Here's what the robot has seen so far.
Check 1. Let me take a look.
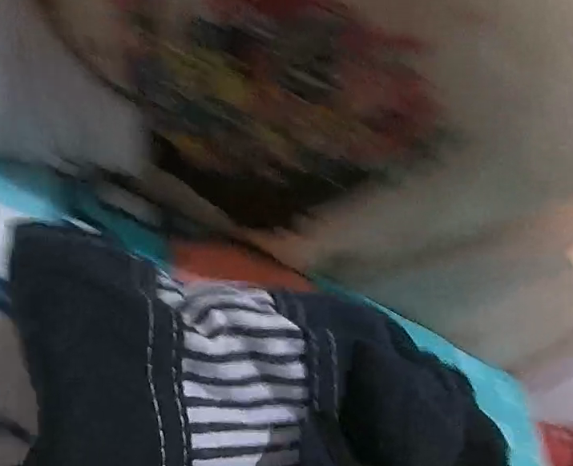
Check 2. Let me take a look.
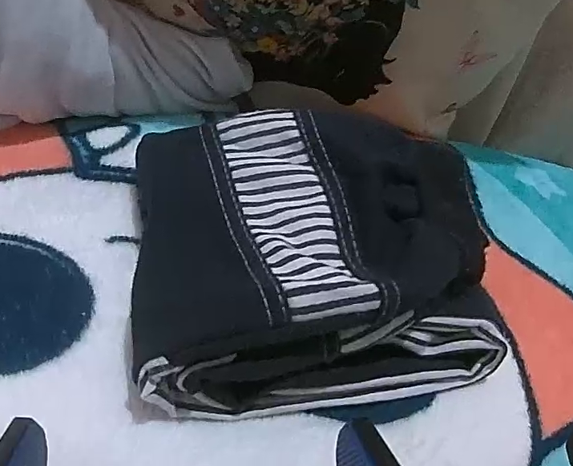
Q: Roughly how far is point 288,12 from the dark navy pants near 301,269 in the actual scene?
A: 18.2 centimeters
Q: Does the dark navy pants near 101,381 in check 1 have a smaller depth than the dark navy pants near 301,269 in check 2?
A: yes
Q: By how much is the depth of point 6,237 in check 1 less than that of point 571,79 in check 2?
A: 20.9 centimeters
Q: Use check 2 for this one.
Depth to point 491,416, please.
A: 20.1 centimeters
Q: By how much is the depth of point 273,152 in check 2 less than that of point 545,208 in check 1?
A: 7.1 centimeters
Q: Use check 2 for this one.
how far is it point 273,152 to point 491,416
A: 15.4 centimeters
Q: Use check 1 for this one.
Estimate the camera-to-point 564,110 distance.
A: 19.9 centimeters
